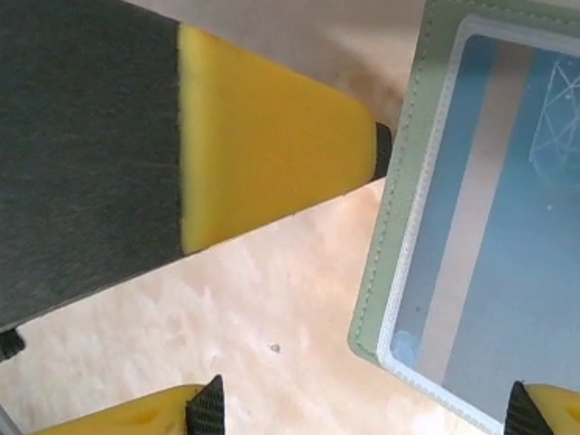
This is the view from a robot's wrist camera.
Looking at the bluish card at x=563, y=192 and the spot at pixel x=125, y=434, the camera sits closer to the spot at pixel x=125, y=434.
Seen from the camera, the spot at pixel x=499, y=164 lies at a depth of 13.7 cm.
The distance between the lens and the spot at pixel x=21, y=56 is 9.7 cm.
